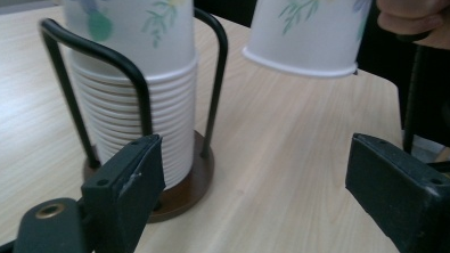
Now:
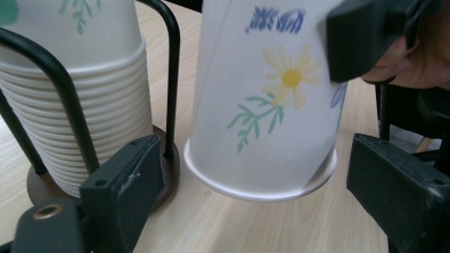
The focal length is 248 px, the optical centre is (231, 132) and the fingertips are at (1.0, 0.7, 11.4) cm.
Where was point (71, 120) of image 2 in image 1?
[143, 121]
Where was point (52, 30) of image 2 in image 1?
[135, 44]
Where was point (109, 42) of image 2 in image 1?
[175, 54]
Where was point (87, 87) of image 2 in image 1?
[155, 92]
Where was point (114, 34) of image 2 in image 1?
[179, 48]
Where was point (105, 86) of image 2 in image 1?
[167, 92]
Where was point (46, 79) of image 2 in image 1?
[123, 85]
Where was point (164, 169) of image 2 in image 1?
[200, 168]
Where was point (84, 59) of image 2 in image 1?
[154, 69]
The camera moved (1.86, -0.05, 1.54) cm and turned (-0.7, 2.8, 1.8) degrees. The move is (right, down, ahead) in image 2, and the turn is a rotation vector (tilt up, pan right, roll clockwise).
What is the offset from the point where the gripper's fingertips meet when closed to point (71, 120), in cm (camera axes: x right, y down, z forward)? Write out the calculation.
Same point in image 1: (143, 121)
Lens distortion: small
Corrected for the turn = (143, 121) rotated by (0.7, -2.8, -1.8) degrees = (129, 121)
Parallax in x = 129 - 71 = 58 px
Pixels from centre = 129 - 231 = -102 px
Depth = (focal length * move right - pixels from centre * move ahead) / parallax = (248 * 1.86 - (-102) * 1.54) / 58 = (461.28 - (-157.08)) / 58 = 618.36 / 58 = 10.7 cm
Right of the camera = (x - centre x) * depth / focal length = (71 - 231) * 10.7 / 248 = -6.9 cm
Down from the camera = (y - centre y) * depth / focal length = (120 - 132) * 10.7 / 248 = -0.5 cm
From the fingertips = (right, down, depth) - fingertips = (-6.9, -0.5, 10.7) - (1.0, 0.7, 11.4) = (-7.9, -1.2, -0.7) cm
Between the fingers? no
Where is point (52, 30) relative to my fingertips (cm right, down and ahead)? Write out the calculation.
Same point in image 1: (135, 44)
Lens distortion: small
Corrected for the turn = (135, 44) rotated by (0.7, -2.8, -1.8) degrees = (117, 42)
Parallax in x = 117 - 52 = 65 px
Pixels from centre = 117 - 231 = -114 px
Depth = (focal length * move right - pixels from centre * move ahead) / parallax = (248 * 1.86 - (-114) * 1.54) / 65 = (461.28 - (-175.56)) / 65 = 636.84 / 65 = 9.8 cm
Right of the camera = (x - centre x) * depth / focal length = (52 - 231) * 9.8 / 248 = -7.1 cm
Down from the camera = (y - centre y) * depth / focal length = (30 - 132) * 9.8 / 248 = -4.0 cm
From the fingertips = (right, down, depth) - fingertips = (-7.1, -4.0, 9.8) - (1.0, 0.7, 11.4) = (-8.1, -4.7, -1.6) cm
Between the fingers? no
